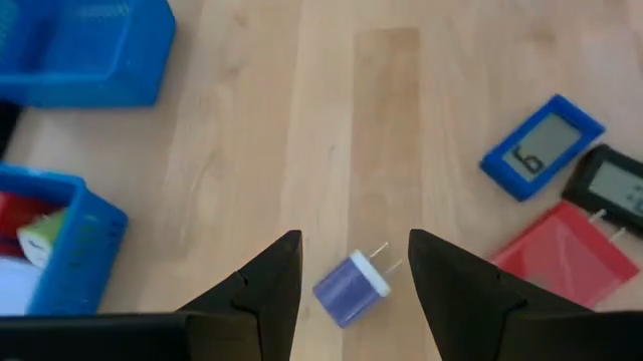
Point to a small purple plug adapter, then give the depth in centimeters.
(351, 287), 17 cm

